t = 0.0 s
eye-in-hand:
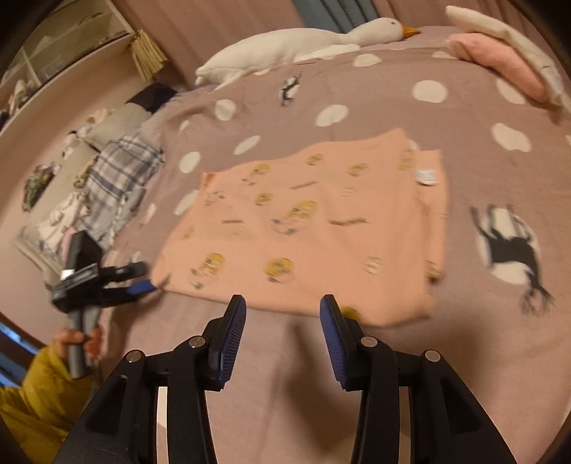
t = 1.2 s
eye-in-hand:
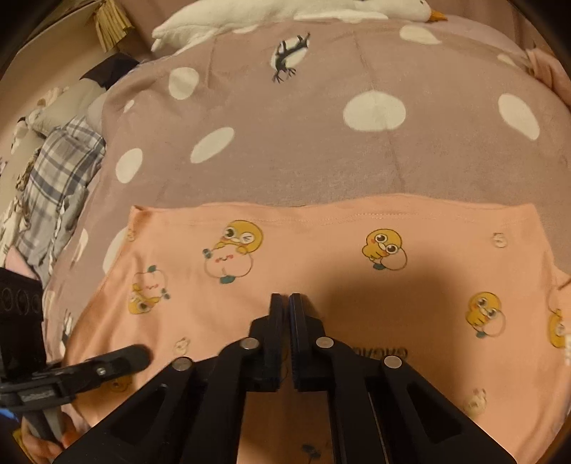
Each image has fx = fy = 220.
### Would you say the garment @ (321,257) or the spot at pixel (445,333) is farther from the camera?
The garment @ (321,257)

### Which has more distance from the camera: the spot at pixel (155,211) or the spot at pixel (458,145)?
The spot at pixel (155,211)

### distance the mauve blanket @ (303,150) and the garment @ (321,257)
116 mm

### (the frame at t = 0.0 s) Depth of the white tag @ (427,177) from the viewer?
176 mm

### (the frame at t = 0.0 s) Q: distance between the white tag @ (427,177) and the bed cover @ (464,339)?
151 mm

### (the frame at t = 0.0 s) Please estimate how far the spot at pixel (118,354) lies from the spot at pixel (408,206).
432 mm

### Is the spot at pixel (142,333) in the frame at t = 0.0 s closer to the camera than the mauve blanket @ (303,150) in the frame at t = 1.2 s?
Nope

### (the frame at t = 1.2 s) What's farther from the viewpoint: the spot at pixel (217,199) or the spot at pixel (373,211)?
The spot at pixel (217,199)

